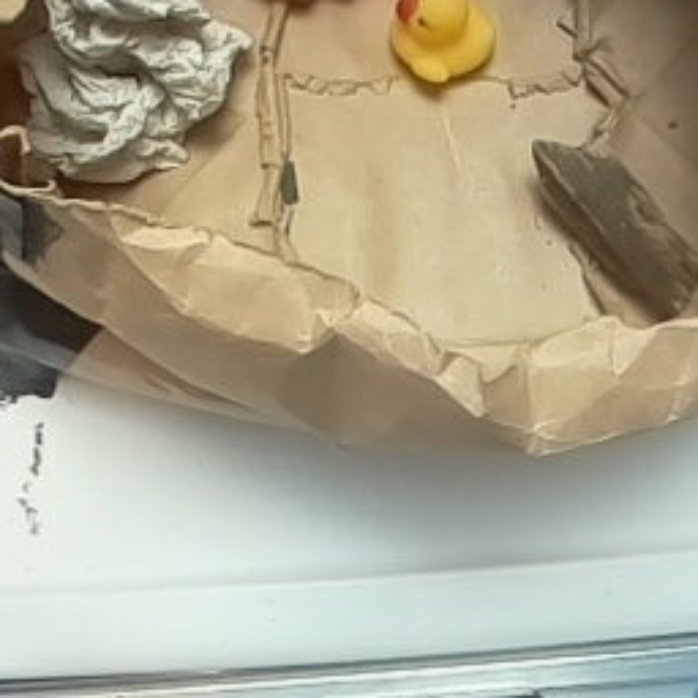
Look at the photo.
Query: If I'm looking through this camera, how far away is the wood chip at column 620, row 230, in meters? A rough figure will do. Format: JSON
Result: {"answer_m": 0.27}
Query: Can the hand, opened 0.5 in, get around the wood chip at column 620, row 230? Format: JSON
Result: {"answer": false}
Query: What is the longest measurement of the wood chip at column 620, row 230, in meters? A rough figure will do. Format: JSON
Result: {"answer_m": 0.07}
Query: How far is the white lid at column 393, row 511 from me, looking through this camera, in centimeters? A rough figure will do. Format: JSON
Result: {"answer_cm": 30}
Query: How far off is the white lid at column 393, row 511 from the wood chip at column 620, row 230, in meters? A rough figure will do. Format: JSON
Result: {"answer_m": 0.11}
